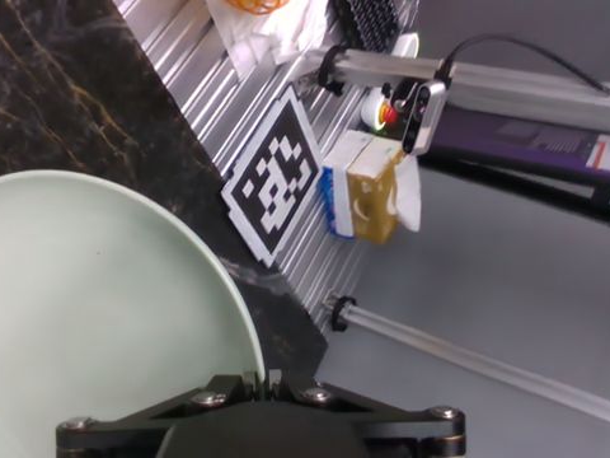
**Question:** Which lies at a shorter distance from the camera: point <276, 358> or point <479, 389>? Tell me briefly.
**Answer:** Between point <276, 358> and point <479, 389>, the one closer to the camera is point <276, 358>.

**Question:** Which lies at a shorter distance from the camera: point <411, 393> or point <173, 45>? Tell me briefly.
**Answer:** Between point <411, 393> and point <173, 45>, the one closer to the camera is point <173, 45>.

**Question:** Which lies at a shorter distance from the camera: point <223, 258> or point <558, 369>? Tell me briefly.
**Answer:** Between point <223, 258> and point <558, 369>, the one closer to the camera is point <223, 258>.

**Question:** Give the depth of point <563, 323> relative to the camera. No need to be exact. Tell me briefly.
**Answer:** From where the picture was taken, point <563, 323> is about 114 cm away.

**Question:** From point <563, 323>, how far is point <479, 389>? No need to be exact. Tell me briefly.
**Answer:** Point <563, 323> and point <479, 389> are 21 cm apart.

